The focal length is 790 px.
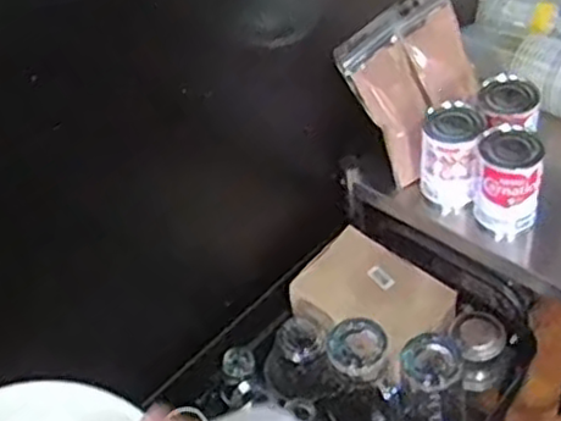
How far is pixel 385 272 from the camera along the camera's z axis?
93.4 centimetres

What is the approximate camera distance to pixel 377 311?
2.995 ft

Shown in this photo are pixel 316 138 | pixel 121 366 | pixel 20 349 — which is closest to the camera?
pixel 20 349

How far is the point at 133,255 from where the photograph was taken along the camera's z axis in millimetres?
852

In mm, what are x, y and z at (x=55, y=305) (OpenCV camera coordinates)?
(-217, 92, 807)

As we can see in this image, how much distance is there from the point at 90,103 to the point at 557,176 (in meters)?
0.58

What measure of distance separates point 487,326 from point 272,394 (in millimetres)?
252

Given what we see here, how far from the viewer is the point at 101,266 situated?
834 mm

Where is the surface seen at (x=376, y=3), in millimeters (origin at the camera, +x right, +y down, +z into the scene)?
(124, -269, 1005)

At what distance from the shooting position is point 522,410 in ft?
3.77

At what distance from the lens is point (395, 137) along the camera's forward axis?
915 mm

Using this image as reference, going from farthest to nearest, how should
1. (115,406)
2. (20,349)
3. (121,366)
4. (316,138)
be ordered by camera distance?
(316,138) → (121,366) → (20,349) → (115,406)

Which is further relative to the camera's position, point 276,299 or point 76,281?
point 276,299

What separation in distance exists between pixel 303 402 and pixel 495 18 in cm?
57.5

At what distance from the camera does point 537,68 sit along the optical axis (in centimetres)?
98.0

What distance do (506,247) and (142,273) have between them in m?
0.41

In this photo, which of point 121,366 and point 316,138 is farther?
point 316,138

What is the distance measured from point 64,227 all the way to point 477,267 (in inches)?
17.77

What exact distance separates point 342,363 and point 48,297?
0.29 metres

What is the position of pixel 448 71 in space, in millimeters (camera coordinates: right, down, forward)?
(214, -178, 986)

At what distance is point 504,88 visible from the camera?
0.90 meters

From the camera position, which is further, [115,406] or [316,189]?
[316,189]

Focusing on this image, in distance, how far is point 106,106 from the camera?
0.79 meters
